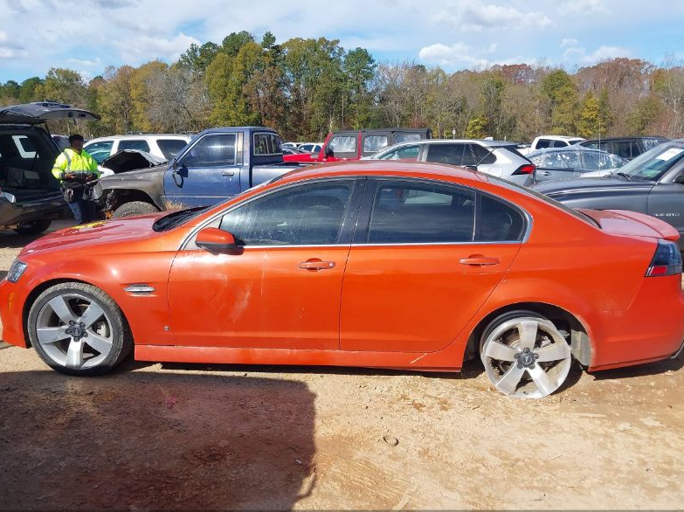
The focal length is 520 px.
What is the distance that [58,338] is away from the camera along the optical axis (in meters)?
3.86

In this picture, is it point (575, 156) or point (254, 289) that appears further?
point (575, 156)

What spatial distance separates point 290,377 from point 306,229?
1129mm

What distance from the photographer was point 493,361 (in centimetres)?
362

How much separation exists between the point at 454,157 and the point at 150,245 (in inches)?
271

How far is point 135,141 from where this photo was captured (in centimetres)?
1224

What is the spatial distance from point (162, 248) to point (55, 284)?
89 centimetres

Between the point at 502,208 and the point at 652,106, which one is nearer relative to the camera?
the point at 502,208

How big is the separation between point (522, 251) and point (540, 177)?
29.4ft

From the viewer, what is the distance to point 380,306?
3.47 m

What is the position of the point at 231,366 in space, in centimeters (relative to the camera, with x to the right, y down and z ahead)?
(-85, 86, 408)

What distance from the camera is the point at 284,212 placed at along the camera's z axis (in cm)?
364

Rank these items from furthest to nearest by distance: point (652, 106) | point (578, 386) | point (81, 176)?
point (652, 106) > point (81, 176) > point (578, 386)

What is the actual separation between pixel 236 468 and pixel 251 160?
6.18 m

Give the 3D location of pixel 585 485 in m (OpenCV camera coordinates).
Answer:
(1.28, 1.20, 2.75)

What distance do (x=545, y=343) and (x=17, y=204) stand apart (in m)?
7.72

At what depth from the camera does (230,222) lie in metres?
3.66

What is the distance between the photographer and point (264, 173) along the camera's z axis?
8367 millimetres

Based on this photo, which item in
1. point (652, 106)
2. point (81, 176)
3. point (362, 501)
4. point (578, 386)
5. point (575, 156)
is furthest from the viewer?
point (652, 106)

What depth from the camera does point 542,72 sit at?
6361cm

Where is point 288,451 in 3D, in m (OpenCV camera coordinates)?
(-0.31, 1.13, 3.05)

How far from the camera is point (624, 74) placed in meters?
61.8

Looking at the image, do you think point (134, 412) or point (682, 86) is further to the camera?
point (682, 86)
